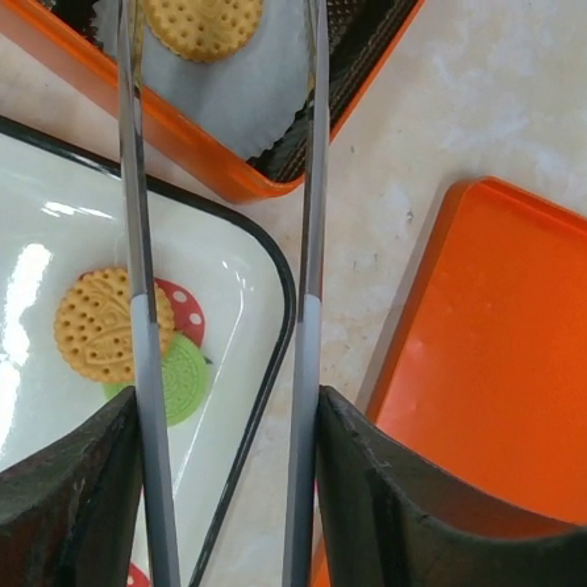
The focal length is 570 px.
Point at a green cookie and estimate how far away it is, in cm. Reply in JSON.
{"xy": [182, 362], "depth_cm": 24.9}
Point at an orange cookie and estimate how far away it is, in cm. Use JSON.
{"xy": [202, 26], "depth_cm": 22.8}
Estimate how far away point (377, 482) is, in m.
0.086
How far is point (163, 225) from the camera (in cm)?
24.3
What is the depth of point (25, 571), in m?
0.062
